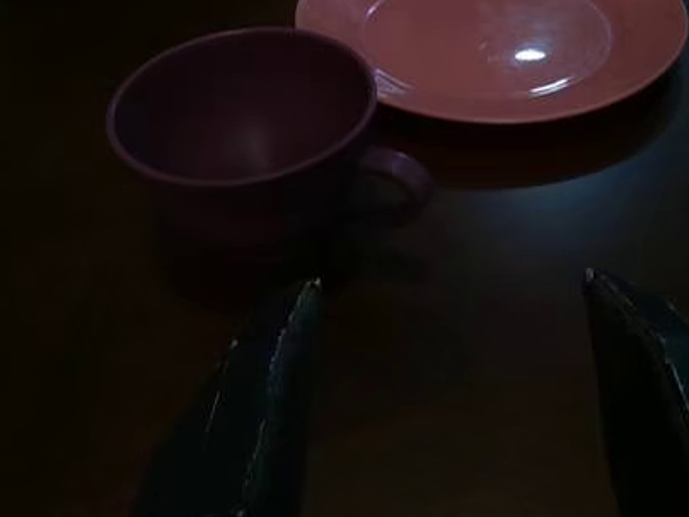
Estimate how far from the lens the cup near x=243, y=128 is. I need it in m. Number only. 0.293
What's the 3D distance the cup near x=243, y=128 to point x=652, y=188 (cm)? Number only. 18.1
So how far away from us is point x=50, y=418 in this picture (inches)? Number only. 9.9
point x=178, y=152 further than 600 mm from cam nope
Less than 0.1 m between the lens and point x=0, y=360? nope
